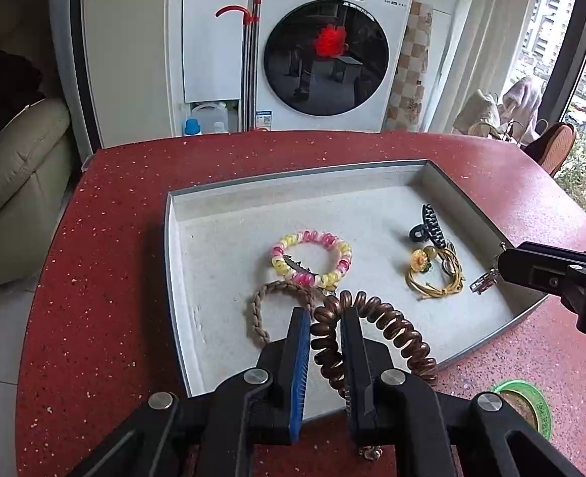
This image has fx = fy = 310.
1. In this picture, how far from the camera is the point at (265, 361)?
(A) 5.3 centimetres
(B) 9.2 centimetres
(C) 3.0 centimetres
B
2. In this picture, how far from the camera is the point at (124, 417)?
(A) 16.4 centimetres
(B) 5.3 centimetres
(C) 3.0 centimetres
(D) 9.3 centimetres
A
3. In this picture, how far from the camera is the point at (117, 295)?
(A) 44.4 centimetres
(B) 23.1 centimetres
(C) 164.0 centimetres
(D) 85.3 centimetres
B
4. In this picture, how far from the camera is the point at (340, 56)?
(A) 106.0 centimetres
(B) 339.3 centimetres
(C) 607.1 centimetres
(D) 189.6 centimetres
A
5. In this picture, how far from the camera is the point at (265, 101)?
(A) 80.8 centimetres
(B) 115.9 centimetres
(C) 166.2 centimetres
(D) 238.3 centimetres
B
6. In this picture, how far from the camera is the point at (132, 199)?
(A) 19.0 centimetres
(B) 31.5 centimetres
B
